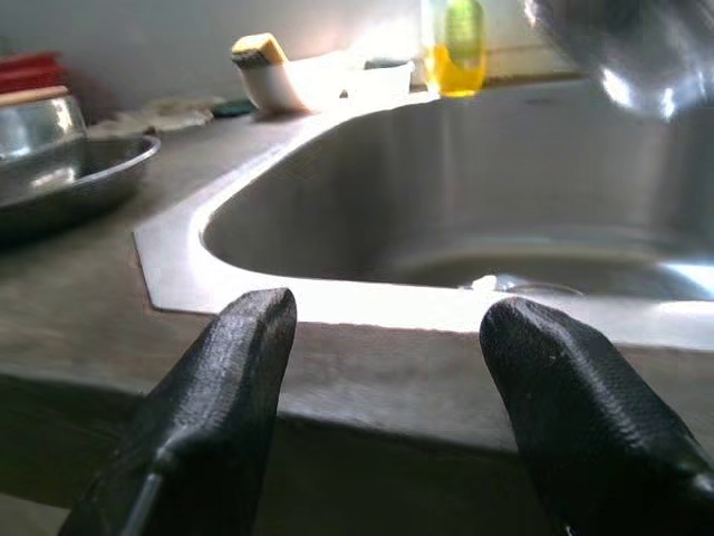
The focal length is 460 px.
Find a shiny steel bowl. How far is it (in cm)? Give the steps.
Location: (34, 127)
Opposite edges: (35, 102), (43, 149)
Span in the image = √((43 - 35)² + (149 - 102)²) = 48 px
Real span ≈ 2.5 cm
Depth = focal length × real span / span in the image = 460 × 2.5 / 48 = 24.0 cm
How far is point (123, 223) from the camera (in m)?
0.254
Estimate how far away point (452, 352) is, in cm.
11.8
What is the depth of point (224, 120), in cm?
56.9
